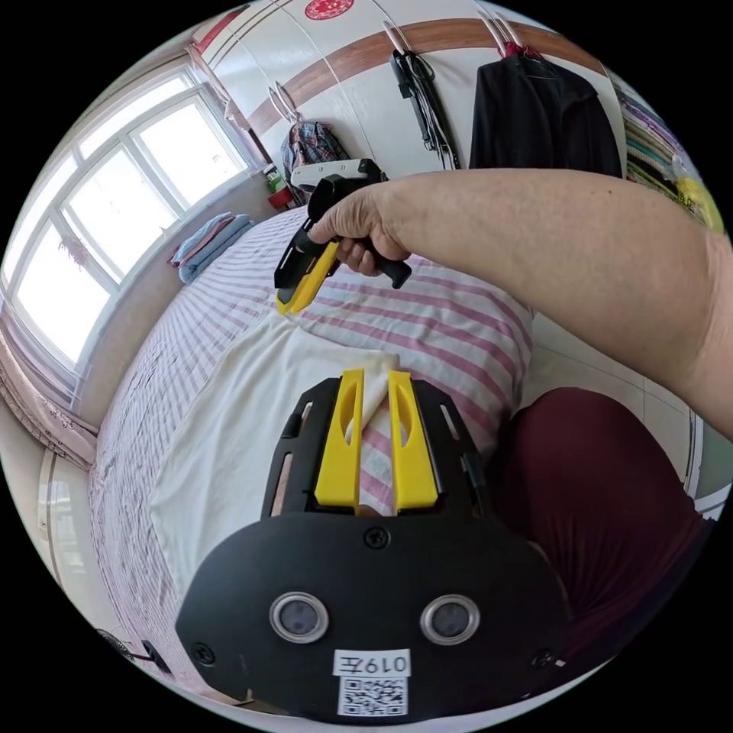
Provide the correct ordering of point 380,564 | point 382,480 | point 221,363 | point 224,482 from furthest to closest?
point 221,363 > point 224,482 > point 382,480 > point 380,564

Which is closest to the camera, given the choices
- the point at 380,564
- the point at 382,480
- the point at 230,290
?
the point at 380,564

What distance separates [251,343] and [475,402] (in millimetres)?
493

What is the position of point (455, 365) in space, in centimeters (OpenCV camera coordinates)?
(12.2, -1.0, 28.9)

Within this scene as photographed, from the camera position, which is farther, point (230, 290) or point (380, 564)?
point (230, 290)

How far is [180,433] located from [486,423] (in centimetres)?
66.9

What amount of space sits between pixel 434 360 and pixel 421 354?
22 mm

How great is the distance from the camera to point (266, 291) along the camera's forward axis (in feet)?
2.091

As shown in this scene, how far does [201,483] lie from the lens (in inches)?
13.15

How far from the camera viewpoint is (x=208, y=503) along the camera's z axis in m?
0.307

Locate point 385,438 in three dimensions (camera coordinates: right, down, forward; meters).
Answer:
(0.021, 0.082, 0.258)

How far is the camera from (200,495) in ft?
1.052

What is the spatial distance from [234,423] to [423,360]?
0.378m

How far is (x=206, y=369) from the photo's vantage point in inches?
22.14

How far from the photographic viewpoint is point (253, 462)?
32.2 centimetres

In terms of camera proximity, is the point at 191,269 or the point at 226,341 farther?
the point at 191,269

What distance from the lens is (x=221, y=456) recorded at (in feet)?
1.148

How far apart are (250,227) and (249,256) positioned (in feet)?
3.333

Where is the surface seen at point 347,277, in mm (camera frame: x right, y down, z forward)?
(-53, -228, 488)

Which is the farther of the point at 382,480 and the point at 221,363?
the point at 221,363

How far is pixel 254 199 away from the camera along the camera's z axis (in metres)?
1.906

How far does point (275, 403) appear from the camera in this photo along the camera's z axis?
364 millimetres

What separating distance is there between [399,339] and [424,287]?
12.6cm
